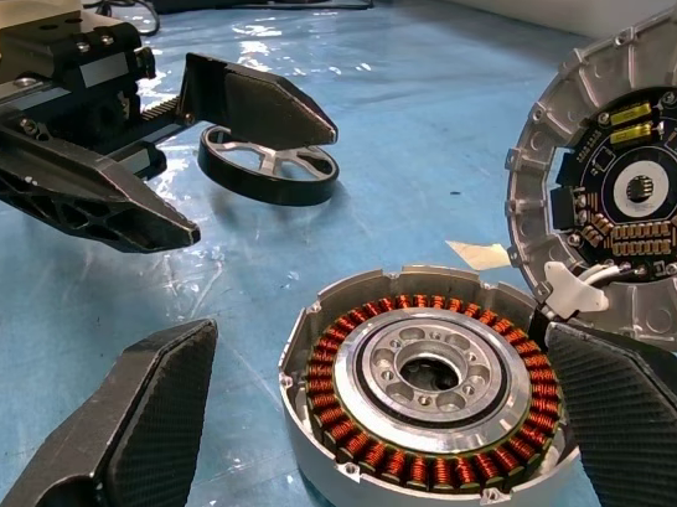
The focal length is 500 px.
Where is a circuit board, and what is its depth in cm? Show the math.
Location: (641, 193)
Edges: (639, 92), (639, 277)
Apparent size = 277 - 92 = 185 px
Physical size ~ 4.6 cm
Distance = focal length * physical size / apparent size = 500 * 4.6 / 185 = 12.4 cm
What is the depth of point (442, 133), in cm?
37.6
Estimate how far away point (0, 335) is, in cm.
20.4
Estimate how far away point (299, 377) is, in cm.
15.3
